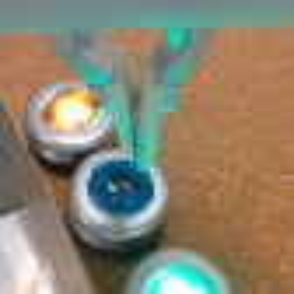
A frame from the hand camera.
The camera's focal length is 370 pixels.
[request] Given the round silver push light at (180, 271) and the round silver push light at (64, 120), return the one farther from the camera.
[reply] Probably the round silver push light at (64, 120).
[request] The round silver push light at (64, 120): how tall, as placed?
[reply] It stands 4.6 centimeters high.
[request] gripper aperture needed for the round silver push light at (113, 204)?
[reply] I'd say 6.1 centimeters.
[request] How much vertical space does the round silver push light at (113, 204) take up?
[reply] It stands 4.2 centimeters high.
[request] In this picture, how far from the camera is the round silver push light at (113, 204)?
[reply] 23.2 centimeters.
